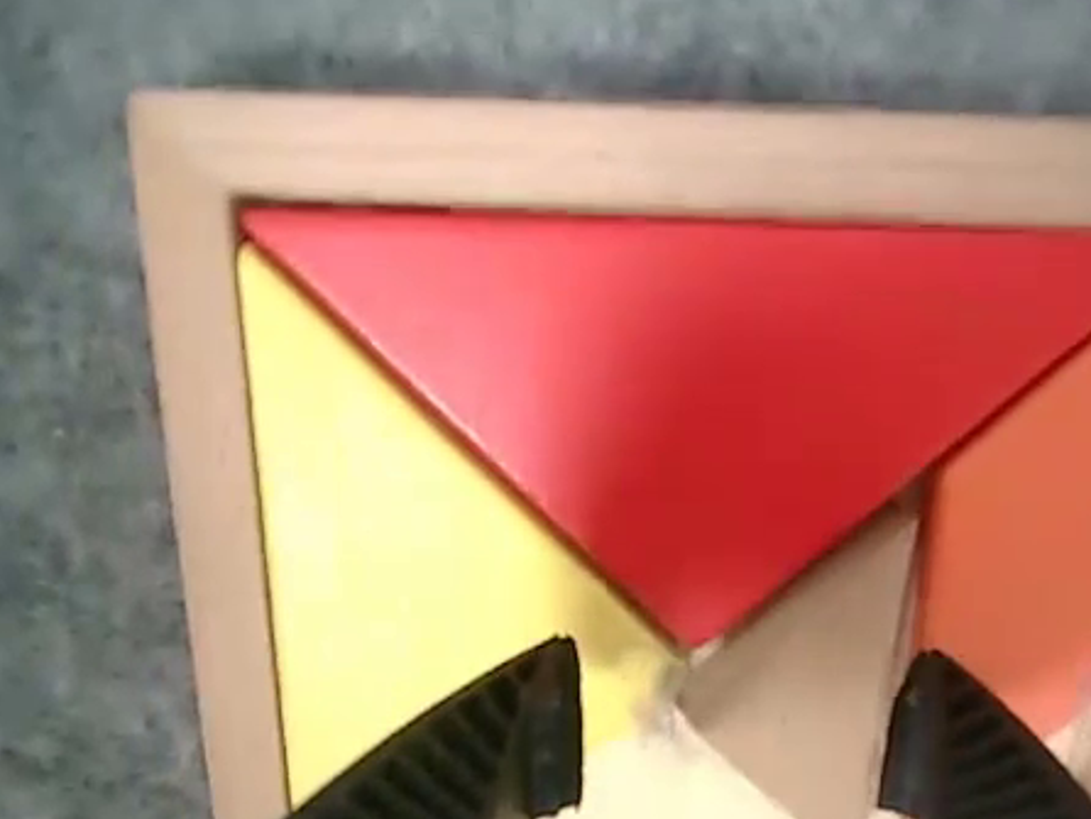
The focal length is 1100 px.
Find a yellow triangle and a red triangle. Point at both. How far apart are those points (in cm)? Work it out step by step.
Yellow triangle: at (409, 573), depth ≈ 12.7 cm
Red triangle: at (708, 392), depth ≈ 11.7 cm
Gap across the image ≈ 3.9 cm
Depth gap = 12.7 - 11.7 = 1.0 cm
Straight-line distance = sqrt(gap across the image^2 + depth gap^2) = sqrt(3.9^2 + 1.0^2) = 4.0 cm
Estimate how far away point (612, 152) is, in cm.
11.0
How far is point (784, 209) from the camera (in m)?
0.111
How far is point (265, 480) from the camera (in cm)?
12.4
